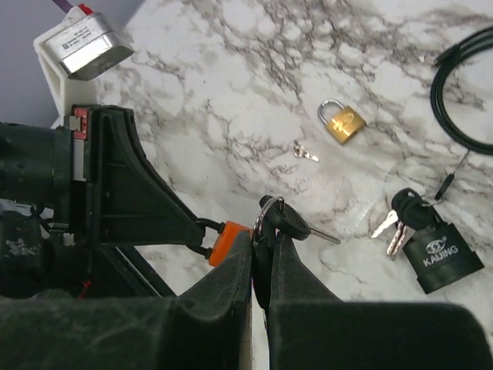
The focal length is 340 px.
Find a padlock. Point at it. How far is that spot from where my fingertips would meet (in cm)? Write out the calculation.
Where the fingertips would meet: at (268, 240), depth ≈ 14.9 cm
Padlock: at (346, 122), depth ≈ 38.7 cm
Forward = object depth − fingertip depth = 38.7 − 14.9 = 23.8 cm
Right of the fingertips ≈ 7.9 cm
Down from the fingertips ≈ -10.1 cm
Distance = √(forward² + right² + down²) = √(23.8² + 7.9² + (-10.1)²) = 27.0 cm
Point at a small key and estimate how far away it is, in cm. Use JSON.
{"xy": [288, 221], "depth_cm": 13.9}
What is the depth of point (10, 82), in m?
0.55
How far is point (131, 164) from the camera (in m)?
0.25
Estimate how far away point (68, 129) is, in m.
0.23
